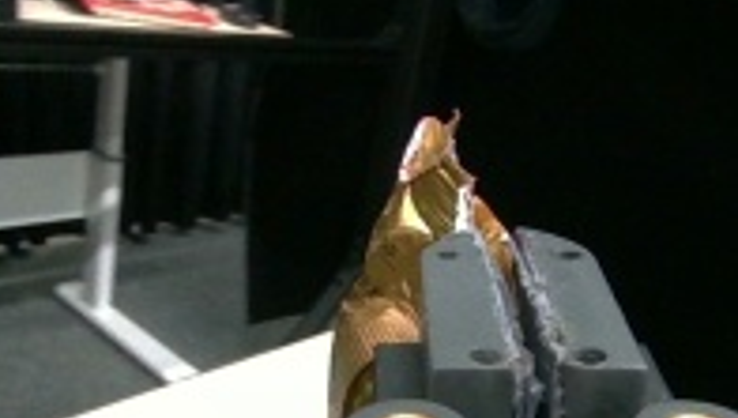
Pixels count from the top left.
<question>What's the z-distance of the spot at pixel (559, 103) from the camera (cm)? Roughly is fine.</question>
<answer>approx. 153 cm</answer>
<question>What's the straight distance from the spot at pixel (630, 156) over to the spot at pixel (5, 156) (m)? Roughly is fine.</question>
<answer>approx. 1.28 m</answer>
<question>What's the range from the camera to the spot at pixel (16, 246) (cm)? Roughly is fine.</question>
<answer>approx. 219 cm</answer>
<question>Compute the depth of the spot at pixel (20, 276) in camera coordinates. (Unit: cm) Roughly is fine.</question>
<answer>approx. 209 cm</answer>
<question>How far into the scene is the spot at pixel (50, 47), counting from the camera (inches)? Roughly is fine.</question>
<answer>approx. 44 in</answer>
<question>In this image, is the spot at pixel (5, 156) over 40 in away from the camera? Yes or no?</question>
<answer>yes</answer>
